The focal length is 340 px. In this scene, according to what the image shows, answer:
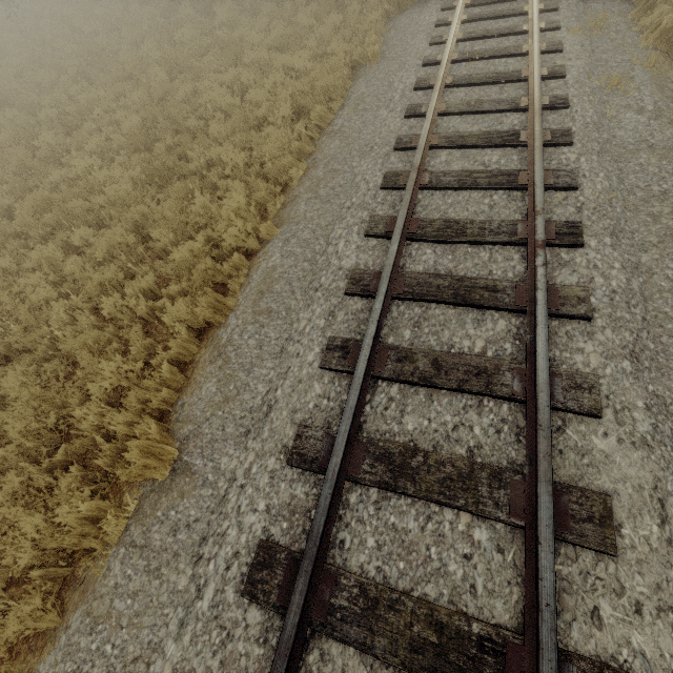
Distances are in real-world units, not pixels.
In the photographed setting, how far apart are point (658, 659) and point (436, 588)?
4.25ft

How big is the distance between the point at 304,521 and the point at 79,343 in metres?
4.25

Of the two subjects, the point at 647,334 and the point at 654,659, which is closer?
the point at 654,659

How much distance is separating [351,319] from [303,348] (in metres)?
0.64

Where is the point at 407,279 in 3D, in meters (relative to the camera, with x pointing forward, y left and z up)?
(3.89, -0.82, 0.66)

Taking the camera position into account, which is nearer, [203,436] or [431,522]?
[431,522]

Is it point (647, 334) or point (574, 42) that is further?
point (574, 42)

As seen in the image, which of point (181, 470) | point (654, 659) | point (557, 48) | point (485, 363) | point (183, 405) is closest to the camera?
point (654, 659)

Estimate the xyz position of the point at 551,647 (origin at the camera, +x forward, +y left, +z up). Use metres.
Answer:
(1.98, -1.26, -1.83)

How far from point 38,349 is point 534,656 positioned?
665cm

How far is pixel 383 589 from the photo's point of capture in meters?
2.41

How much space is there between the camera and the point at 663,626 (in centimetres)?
211

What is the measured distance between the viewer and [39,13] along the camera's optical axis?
21516 millimetres

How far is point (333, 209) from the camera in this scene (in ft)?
16.9

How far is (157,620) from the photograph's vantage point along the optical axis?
2.74 m

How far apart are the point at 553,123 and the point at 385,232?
327 cm

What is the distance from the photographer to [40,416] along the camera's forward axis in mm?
4289

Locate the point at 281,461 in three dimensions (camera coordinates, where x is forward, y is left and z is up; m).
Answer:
(3.10, 0.51, -1.15)

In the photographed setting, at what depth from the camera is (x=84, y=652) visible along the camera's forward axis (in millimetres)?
2729

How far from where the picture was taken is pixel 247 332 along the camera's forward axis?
4172 mm

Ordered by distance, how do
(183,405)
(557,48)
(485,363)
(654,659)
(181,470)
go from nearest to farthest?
1. (654,659)
2. (485,363)
3. (181,470)
4. (183,405)
5. (557,48)

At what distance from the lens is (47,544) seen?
3.55 metres

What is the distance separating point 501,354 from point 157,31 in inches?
731
